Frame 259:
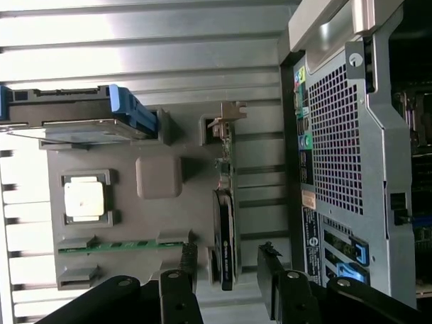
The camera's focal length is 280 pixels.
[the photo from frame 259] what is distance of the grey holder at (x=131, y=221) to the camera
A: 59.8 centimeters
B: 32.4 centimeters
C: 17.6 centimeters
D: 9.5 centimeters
B
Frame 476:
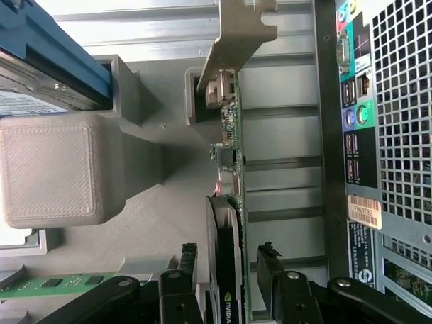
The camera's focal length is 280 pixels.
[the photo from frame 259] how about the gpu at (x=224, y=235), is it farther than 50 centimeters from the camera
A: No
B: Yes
A
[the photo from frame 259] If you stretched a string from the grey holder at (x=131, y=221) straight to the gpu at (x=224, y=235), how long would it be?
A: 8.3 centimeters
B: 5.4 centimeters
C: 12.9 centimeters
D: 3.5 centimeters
C
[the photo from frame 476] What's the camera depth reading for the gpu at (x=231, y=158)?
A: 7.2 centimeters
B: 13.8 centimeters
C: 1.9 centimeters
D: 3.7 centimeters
B
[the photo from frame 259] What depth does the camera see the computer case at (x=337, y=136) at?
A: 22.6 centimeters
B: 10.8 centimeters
A
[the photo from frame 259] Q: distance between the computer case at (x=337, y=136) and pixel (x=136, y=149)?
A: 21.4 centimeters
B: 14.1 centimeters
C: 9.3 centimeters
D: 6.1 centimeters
A
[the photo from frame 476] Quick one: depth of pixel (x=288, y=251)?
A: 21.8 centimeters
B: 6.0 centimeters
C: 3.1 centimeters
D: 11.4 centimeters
A
